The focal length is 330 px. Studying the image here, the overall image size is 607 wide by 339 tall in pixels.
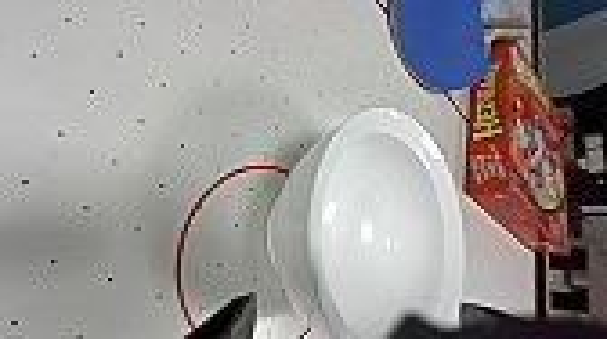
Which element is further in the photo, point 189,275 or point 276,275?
point 276,275

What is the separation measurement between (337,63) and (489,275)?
1.180 feet

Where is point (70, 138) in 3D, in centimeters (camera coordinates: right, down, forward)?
(-10.8, -1.4, 15.2)

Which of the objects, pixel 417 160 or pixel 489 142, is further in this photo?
pixel 489 142

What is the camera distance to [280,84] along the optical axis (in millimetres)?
241

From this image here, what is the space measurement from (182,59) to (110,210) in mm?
95

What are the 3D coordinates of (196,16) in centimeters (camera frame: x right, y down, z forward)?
(-6.6, -9.6, 20.4)

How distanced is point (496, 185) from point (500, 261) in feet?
0.468

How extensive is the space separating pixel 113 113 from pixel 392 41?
0.974ft

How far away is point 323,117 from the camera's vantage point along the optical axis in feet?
0.879

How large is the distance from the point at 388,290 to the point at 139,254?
16.0 centimetres

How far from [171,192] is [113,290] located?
5.4 cm

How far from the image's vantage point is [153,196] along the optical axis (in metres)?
0.173

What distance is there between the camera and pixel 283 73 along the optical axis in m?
0.245

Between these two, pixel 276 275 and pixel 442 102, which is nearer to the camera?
pixel 276 275

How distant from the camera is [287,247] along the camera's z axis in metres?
0.159

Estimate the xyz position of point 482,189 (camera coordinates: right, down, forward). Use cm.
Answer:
(22.4, 2.5, 41.0)

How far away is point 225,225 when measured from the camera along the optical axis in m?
0.197

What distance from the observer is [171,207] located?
7.00 inches

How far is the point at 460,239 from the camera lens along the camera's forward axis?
0.776ft

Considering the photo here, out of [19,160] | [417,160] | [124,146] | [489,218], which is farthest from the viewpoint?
[489,218]

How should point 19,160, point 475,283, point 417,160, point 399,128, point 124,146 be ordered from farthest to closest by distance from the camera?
point 475,283, point 417,160, point 399,128, point 124,146, point 19,160

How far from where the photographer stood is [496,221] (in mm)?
477
